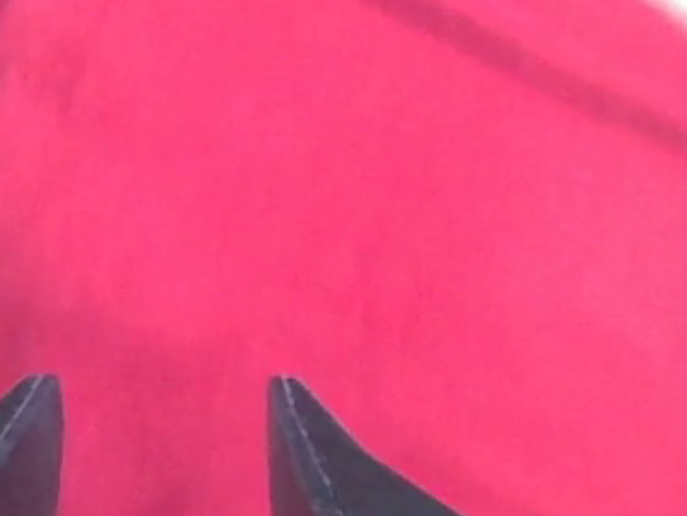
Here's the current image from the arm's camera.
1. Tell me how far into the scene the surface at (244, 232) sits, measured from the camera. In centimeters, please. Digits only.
25.7
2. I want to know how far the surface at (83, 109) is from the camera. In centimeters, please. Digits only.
24.1
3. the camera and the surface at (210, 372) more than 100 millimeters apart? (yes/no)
yes
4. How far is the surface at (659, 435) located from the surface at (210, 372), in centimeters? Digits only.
14.4
